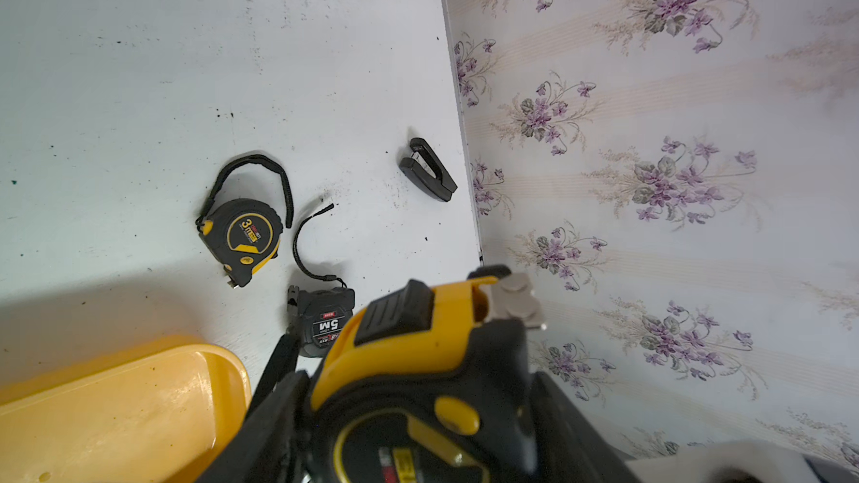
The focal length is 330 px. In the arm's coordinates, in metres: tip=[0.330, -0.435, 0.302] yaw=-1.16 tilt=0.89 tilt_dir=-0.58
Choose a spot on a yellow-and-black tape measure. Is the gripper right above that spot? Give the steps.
Yellow-and-black tape measure: at (414, 349)
Going straight down, the gripper lands at: (423, 387)
Gap right in the picture ≈ -0.016 m
Gap up in the picture ≈ 0.019 m
Picture right, in the arm's axes = (cos(yaw), sin(yaw)) = (cos(-1.16), sin(-1.16)) = (0.399, -0.917)
Picture up, in the arm's axes = (-sin(yaw), cos(yaw)) = (0.917, 0.399)
Move = gap right × picture right + gap up × picture up = -0.016 × (0.399, -0.917) + 0.019 × (0.917, 0.399) = (0.011, 0.022) m
Goal = tip + move = (0.330, -0.435) + (0.011, 0.022) = (0.341, -0.413) m
Distance to move = √(0.011² + 0.022²) = 0.025 m
Lined up (within 0.02 m)? 0.025 ≥ 0.02, so no
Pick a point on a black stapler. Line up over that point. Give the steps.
Black stapler: at (428, 169)
Going straight down, the gripper lands at: (423, 387)
Gap right in the picture ≈ 0.293 m
Gap up in the picture ≈ 0.088 m
Picture right, in the arm's axes = (cos(yaw), sin(yaw)) = (cos(-1.16), sin(-1.16)) = (0.399, -0.917)
Picture up, in the arm's axes = (-sin(yaw), cos(yaw)) = (0.917, 0.399)
Move = gap right × picture right + gap up × picture up = 0.293 × (0.399, -0.917) + 0.088 × (0.917, 0.399) = (0.198, -0.234) m
Goal = tip + move = (0.330, -0.435) + (0.198, -0.234) = (0.528, -0.669) m
Distance to move = √(0.198² + (-0.234)²) = 0.307 m
Already lined up (within 0.02 m)? 0.307 ≥ 0.02, so no
